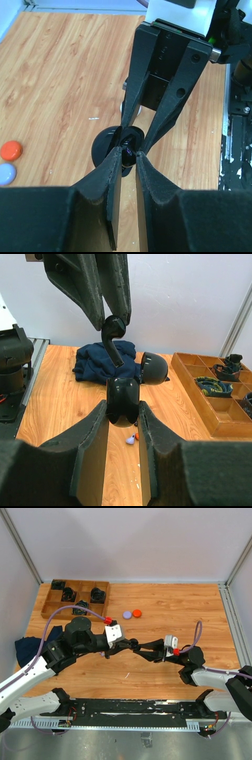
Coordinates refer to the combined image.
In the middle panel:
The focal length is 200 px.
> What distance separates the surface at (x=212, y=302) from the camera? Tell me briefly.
76 centimeters from the camera.
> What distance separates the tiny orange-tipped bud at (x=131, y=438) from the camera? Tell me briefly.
41 centimeters from the camera.
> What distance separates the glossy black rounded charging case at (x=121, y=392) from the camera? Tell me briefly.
12 centimeters from the camera.
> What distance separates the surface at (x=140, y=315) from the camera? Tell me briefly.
75 centimeters from the camera.
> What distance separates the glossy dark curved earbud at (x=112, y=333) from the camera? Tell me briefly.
13 centimeters from the camera.
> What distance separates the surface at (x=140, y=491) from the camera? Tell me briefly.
33 centimeters from the camera.
